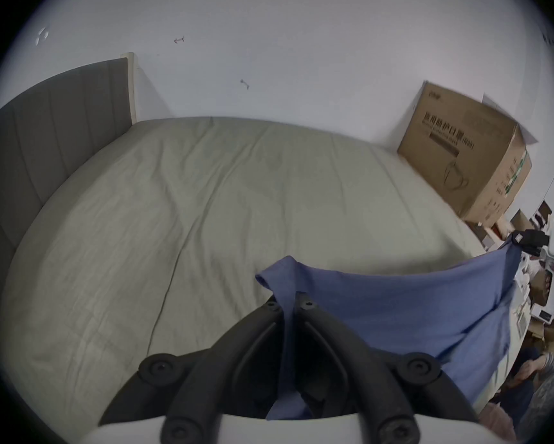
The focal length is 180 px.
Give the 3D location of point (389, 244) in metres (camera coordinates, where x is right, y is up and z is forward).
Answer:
(0.229, -0.048, 0.324)

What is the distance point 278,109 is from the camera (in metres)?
0.756

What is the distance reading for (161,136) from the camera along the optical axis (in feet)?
1.762

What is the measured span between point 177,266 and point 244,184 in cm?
22.0

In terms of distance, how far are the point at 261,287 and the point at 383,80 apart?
3.410 feet

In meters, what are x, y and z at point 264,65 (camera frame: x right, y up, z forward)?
(-0.065, 0.678, 0.602)

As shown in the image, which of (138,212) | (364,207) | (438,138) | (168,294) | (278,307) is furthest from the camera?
(438,138)

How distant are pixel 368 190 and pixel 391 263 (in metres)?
0.243

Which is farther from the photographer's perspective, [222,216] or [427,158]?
[427,158]

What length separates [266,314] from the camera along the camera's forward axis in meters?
0.084

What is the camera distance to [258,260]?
26.0cm

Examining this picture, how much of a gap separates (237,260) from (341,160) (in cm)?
50.3

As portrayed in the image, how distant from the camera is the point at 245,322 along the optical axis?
77 mm

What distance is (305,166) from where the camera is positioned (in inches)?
19.21

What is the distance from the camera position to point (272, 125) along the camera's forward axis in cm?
73.9

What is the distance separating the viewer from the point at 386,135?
849mm

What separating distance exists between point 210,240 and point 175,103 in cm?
82.1

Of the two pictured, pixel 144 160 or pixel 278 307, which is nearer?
pixel 278 307

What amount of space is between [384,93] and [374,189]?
654 millimetres

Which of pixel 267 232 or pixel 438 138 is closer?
pixel 267 232

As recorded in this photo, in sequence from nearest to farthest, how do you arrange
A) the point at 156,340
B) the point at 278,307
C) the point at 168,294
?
the point at 278,307 → the point at 156,340 → the point at 168,294

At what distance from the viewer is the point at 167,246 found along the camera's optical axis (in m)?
0.249

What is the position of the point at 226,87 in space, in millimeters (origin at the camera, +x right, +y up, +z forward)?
(-238, 604, 661)
